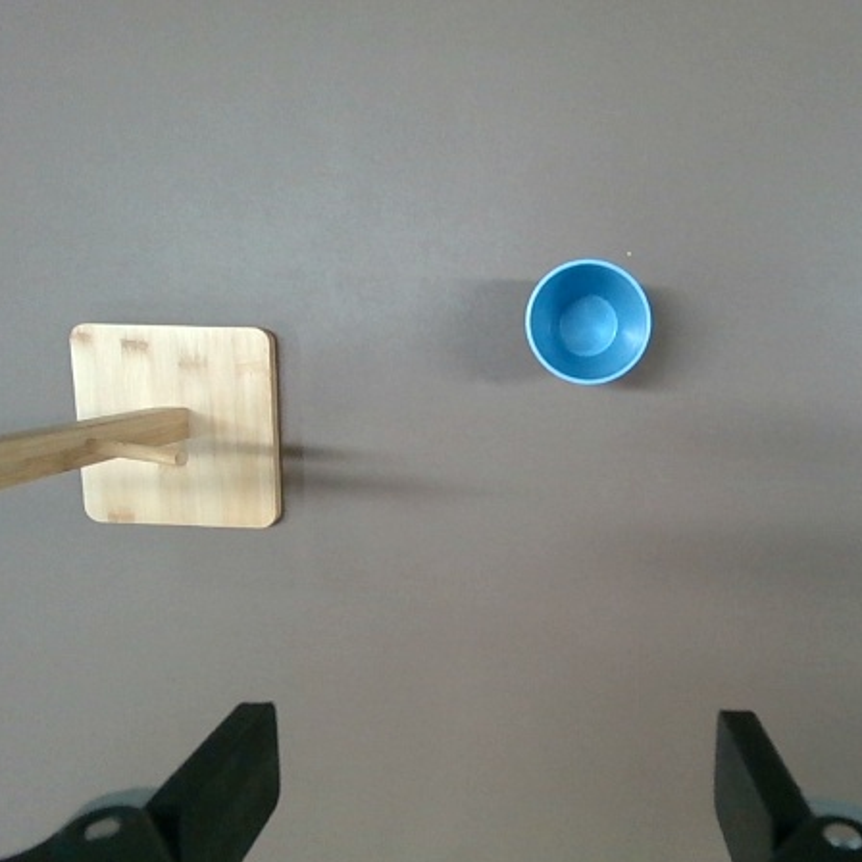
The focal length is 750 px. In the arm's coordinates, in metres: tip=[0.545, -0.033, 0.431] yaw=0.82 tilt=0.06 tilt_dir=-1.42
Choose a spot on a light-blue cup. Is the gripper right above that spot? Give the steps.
Light-blue cup: at (587, 312)
Going straight down, the gripper lands at: (553, 472)
Error right in the picture ≈ 0.029 m
Error up in the picture ≈ 0.126 m
Picture right, in the arm's axes = (cos(yaw), sin(yaw)) = (cos(0.82), sin(0.82)) = (0.682, 0.731)
Picture up, in the arm's axes = (-sin(yaw), cos(yaw)) = (-0.731, 0.682)
Move = error right · picture right + error up · picture up = 0.029 · (0.682, 0.731) + 0.126 · (-0.731, 0.682) = (-0.072, 0.107) m
New position = tip + move = (0.545, -0.033) + (-0.072, 0.107) = (0.473, 0.074) m
Distance to move = √((-0.072)² + 0.107²) = 0.129 m
Lined up (within 0.02 m)? 0.129 ≥ 0.02, so no
